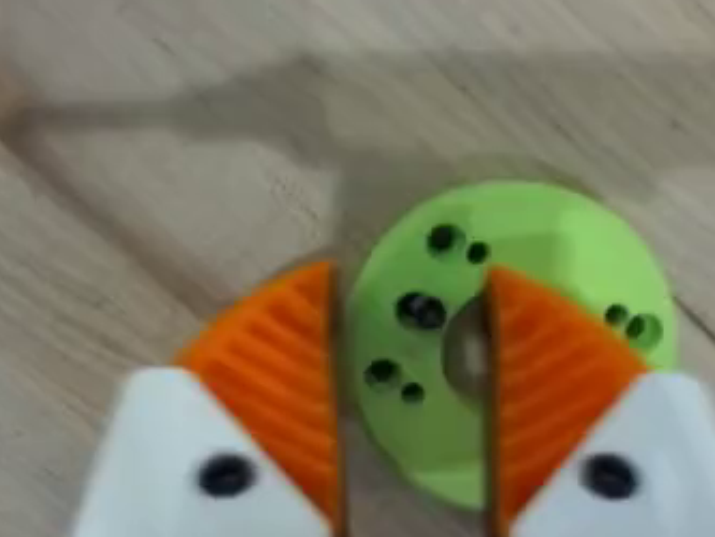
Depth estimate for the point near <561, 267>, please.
19.8 cm

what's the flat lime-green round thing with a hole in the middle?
a green disc with holes

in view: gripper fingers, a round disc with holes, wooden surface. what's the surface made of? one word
Wood

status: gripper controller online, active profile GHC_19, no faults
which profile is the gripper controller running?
The active profile is GHC_19.

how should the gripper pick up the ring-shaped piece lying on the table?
pinch across its rim, gently

